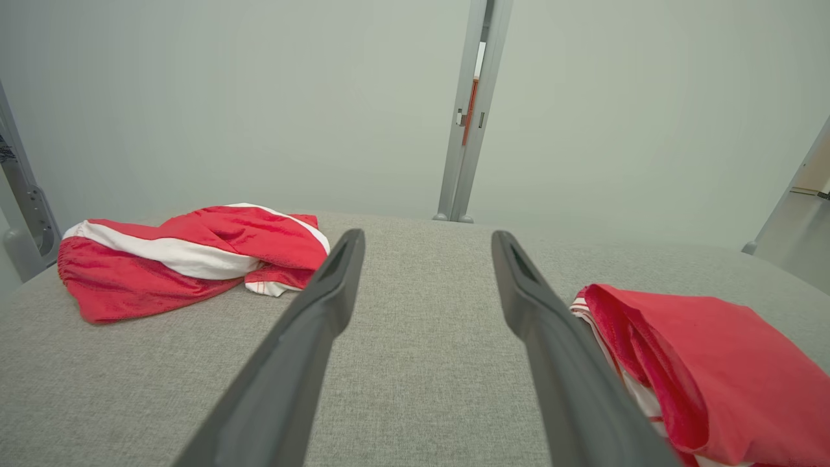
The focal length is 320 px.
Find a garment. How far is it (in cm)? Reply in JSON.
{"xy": [137, 270], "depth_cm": 26.0}
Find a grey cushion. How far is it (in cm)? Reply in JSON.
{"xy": [113, 386], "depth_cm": 20.3}
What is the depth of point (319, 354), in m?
0.071
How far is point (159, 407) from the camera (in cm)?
19.6
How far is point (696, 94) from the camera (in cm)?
71.9
